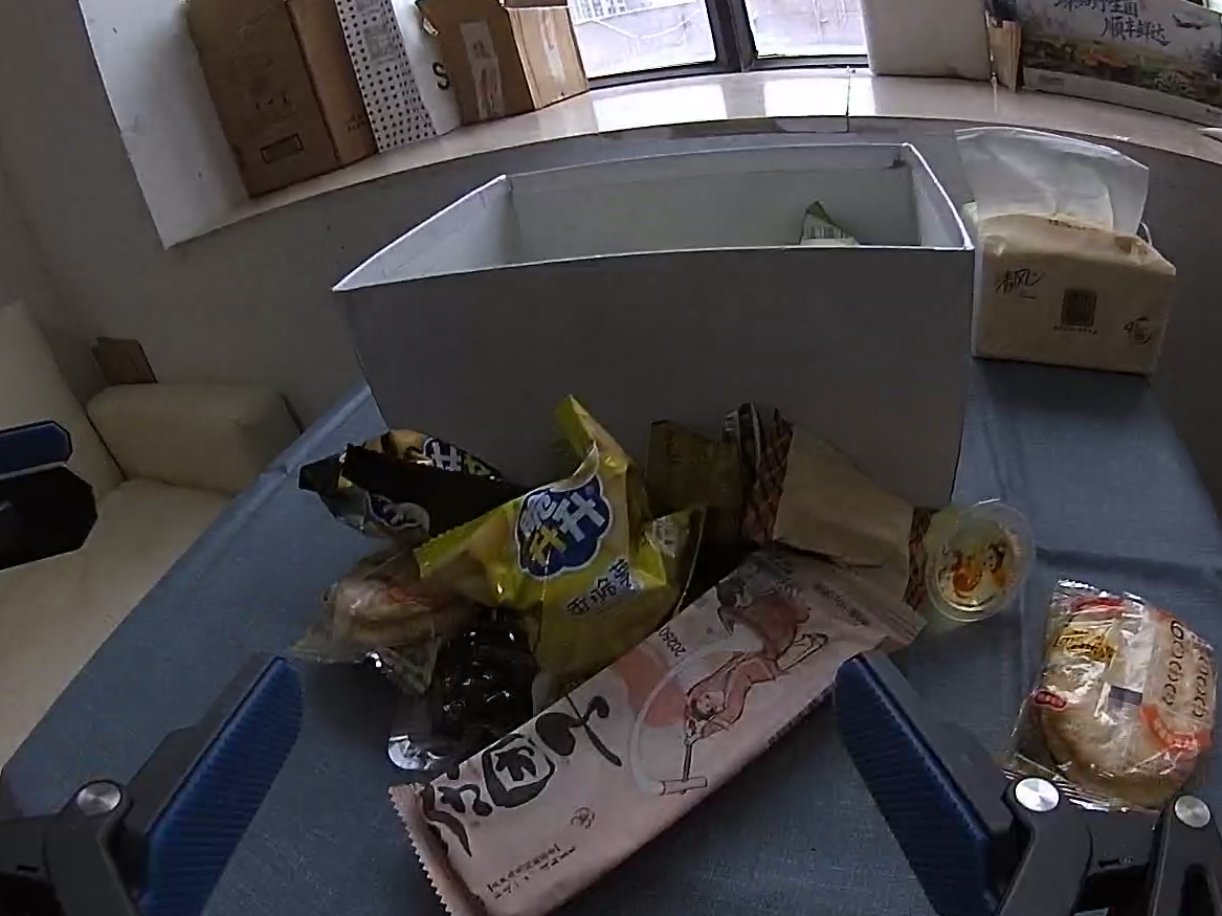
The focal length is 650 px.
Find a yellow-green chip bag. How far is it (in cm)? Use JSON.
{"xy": [575, 552], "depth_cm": 19.9}
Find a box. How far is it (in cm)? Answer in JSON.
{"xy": [645, 287], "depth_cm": 23.8}
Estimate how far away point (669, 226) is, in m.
0.412
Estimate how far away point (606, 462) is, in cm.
20.9
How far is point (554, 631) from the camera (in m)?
0.200
